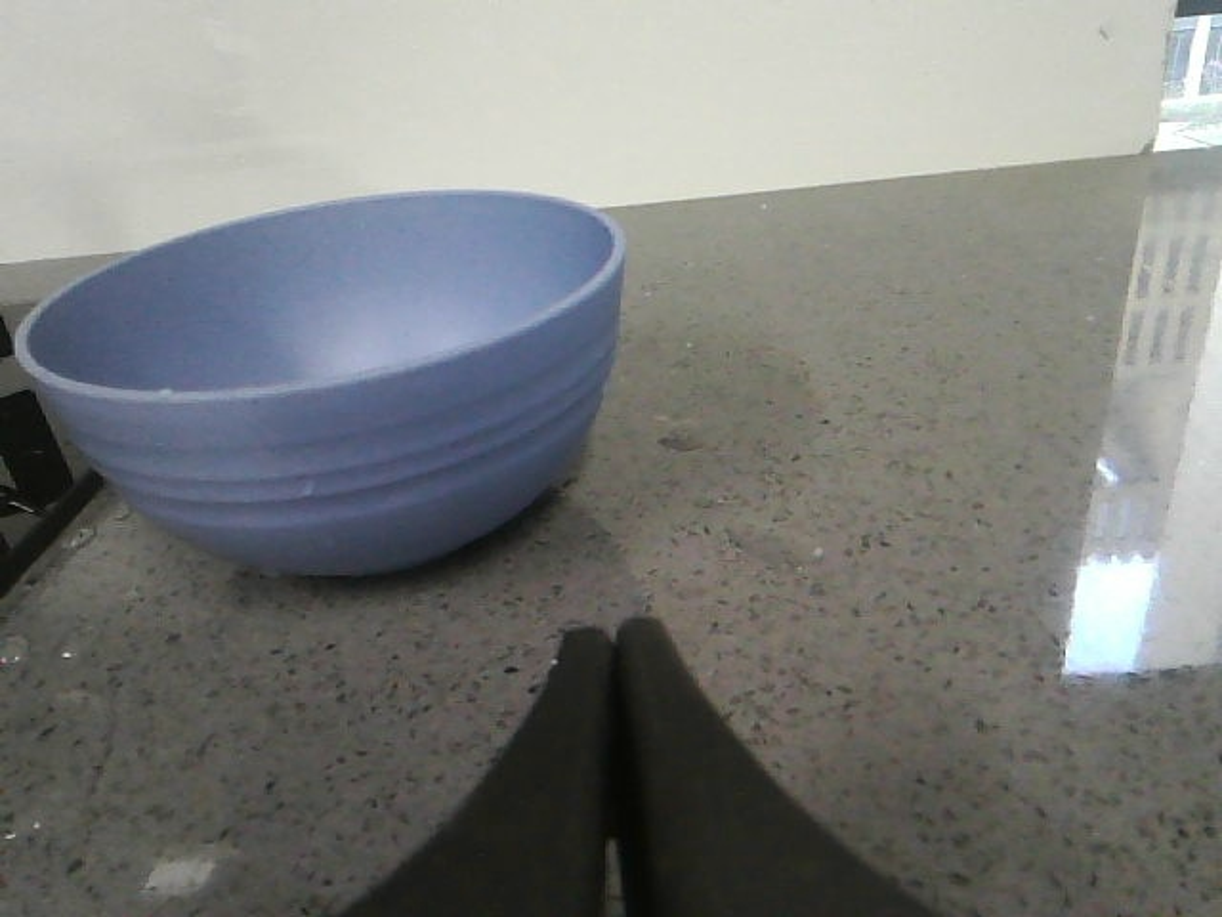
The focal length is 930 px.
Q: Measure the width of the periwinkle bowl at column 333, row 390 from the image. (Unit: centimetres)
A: 12.1 centimetres, roughly.
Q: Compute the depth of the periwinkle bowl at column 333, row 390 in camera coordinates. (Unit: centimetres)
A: Close to 17.7 centimetres.
